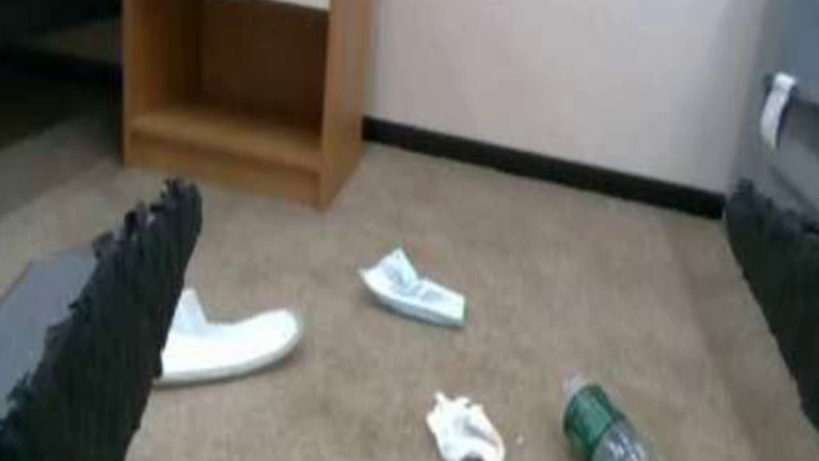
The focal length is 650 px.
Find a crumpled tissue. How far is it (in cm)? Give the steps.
Location: (466, 433)
Endpoints: (439, 451), (490, 419)
Span in pixels = √((490 − 439)² + (451 − 419)²) = 60 px
Physical span ≈ 6.3 cm
Distance from the camera = focal length × physical span ÷ span in pixels = 650 × 6.3 ÷ 60 = 68.2 cm
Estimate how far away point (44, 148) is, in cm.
123.7
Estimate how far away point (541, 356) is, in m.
0.91
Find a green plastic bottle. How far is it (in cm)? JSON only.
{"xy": [615, 444], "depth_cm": 69.9}
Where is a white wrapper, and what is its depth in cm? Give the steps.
Location: (416, 287)
Endpoints: (374, 264), (457, 327)
Span in pixels = √((457 − 374)² + (327 − 264)²) = 104 px
Physical span ≈ 14.5 cm
Distance from the camera = focal length × physical span ÷ span in pixels = 650 × 14.5 ÷ 104 = 90.6 cm
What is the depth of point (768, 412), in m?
0.88
